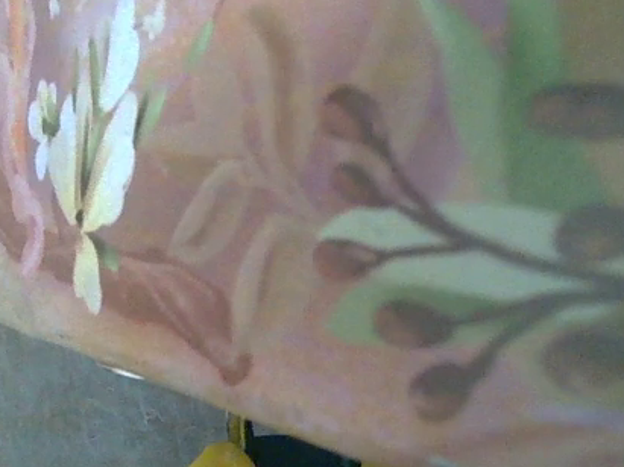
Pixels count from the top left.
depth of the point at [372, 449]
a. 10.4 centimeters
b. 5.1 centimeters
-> b
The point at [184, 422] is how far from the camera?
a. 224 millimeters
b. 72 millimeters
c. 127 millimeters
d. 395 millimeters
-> a
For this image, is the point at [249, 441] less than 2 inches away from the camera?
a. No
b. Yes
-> a
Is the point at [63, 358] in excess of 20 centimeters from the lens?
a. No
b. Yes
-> b
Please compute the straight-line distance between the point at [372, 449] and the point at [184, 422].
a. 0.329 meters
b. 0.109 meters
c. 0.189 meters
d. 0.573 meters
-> c
